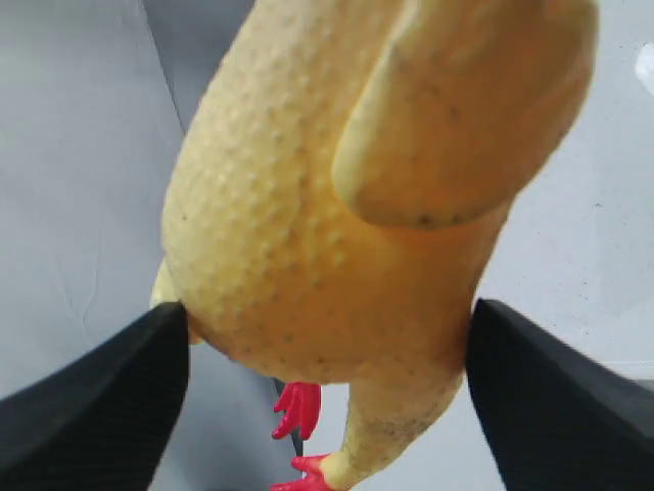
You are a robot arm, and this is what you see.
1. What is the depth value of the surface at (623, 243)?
28.1cm
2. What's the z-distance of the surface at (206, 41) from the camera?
68.1cm
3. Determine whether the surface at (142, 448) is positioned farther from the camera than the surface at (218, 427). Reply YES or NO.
NO
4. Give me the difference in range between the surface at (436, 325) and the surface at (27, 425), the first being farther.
4.1cm
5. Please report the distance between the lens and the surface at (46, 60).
60.2cm
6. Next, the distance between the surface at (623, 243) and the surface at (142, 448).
27.5cm
